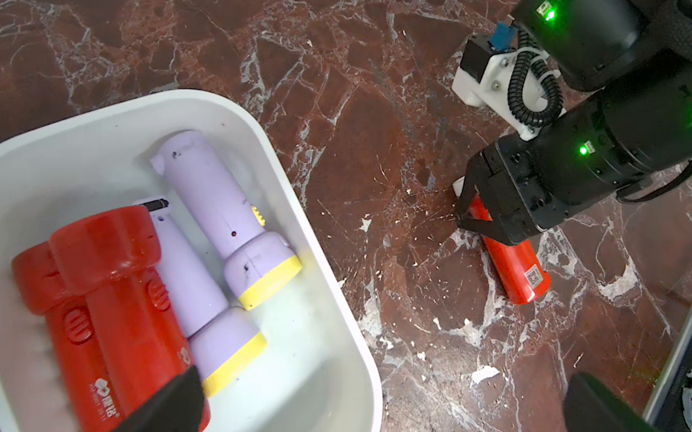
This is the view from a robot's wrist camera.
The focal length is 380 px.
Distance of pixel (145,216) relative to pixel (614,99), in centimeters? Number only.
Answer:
26.7
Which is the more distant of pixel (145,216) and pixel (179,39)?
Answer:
pixel (179,39)
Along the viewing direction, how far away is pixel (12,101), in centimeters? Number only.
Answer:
27.8
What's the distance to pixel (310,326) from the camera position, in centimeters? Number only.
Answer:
29.6
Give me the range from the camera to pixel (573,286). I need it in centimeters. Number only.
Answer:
36.9
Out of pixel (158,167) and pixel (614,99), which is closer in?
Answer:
pixel (614,99)
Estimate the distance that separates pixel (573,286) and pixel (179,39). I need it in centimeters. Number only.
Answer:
42.4
